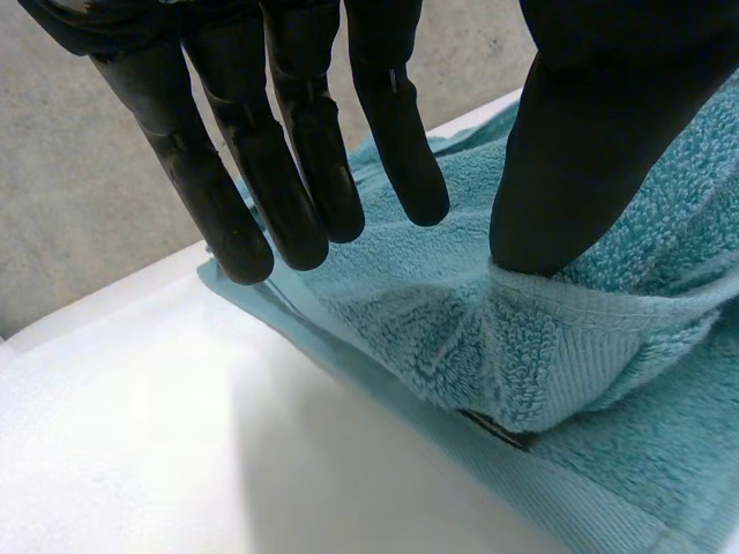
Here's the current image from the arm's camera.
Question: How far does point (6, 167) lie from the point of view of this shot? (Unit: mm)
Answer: It's roughly 523mm from the lens.

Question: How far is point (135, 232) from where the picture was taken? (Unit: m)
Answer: About 0.587m.

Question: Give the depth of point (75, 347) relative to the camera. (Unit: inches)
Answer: The camera is 15.2in from point (75, 347).

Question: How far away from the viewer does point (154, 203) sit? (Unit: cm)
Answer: Somewhere near 58.4cm.

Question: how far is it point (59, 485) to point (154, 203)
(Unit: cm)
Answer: ~43.9cm

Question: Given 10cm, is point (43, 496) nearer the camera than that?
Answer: No

